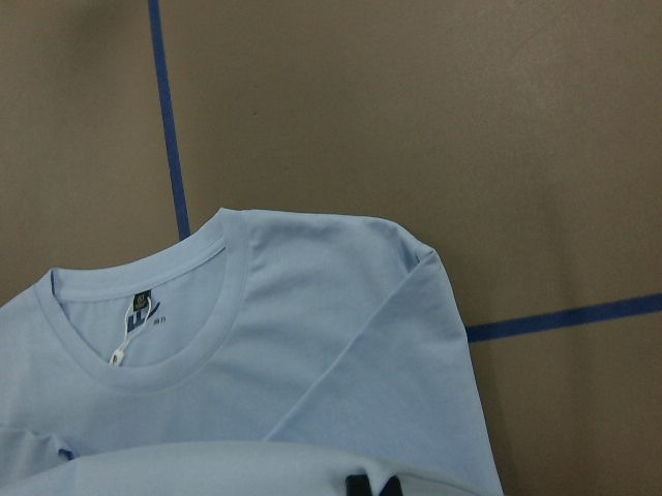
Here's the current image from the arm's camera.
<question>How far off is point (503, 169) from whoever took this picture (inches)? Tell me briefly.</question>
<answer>From the viewpoint of this photo, point (503, 169) is 12.1 in away.</answer>
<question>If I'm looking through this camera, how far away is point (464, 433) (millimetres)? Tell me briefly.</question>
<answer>Point (464, 433) lies at roughly 291 mm from the camera.</answer>
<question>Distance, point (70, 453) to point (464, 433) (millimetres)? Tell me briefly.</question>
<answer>As the crow flies, point (70, 453) to point (464, 433) is 296 mm.</answer>
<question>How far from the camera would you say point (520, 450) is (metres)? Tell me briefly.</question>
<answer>From the viewpoint of this photo, point (520, 450) is 0.285 m away.</answer>
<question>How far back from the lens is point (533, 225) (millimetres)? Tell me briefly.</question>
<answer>Point (533, 225) appears at a camera distance of 298 mm.</answer>
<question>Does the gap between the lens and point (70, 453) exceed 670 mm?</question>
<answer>No</answer>
